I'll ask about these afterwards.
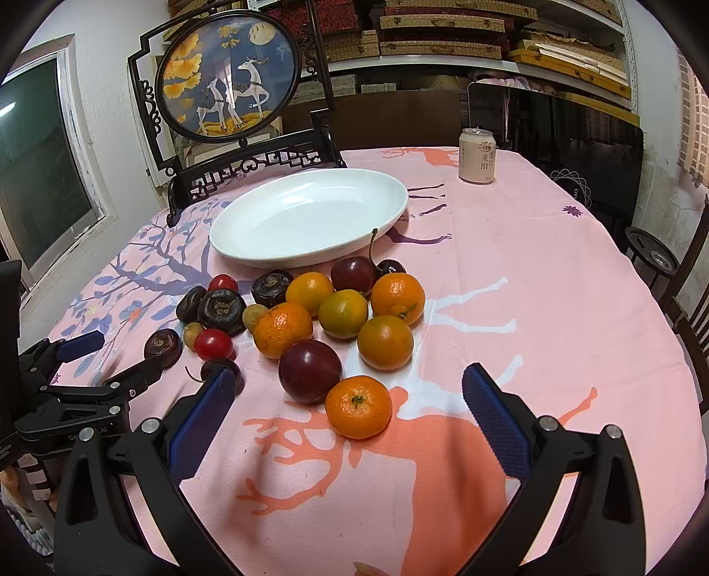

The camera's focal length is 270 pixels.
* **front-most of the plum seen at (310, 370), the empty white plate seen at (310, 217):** The plum.
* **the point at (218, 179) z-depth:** 51.9 cm.
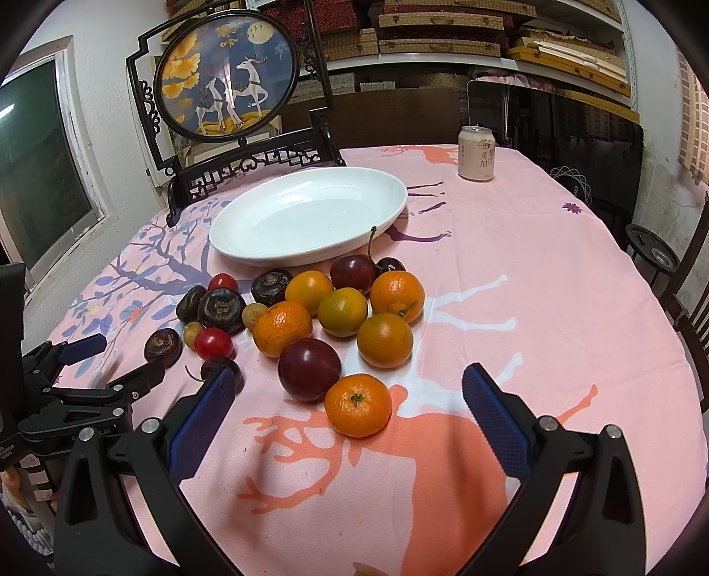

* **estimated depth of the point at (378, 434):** 14.6 cm.
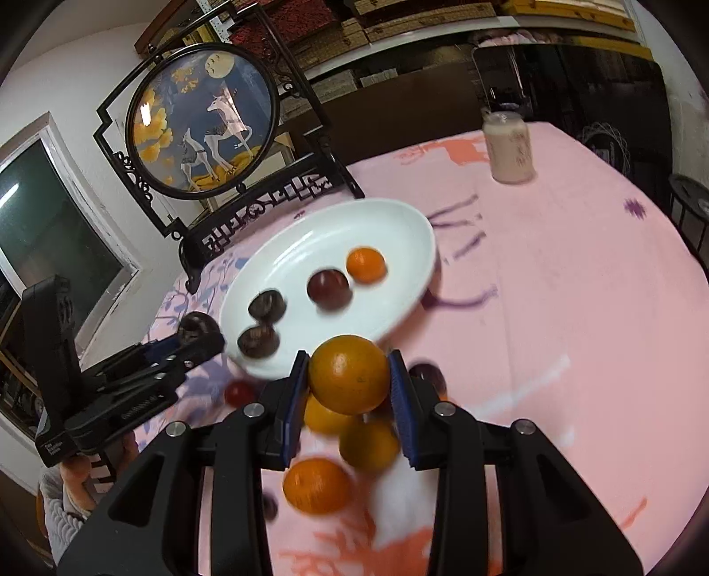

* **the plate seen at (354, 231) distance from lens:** 34.9 cm.
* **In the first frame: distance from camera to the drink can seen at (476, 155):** 37.1 cm.
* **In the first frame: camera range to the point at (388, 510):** 10.9 cm.
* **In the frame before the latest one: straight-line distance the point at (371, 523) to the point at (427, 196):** 37.5 cm.
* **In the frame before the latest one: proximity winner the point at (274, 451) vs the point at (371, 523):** The point at (371, 523).
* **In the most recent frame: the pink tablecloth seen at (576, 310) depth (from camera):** 15.8 cm.
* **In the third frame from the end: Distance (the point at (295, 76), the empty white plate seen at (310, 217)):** 34.3 cm.
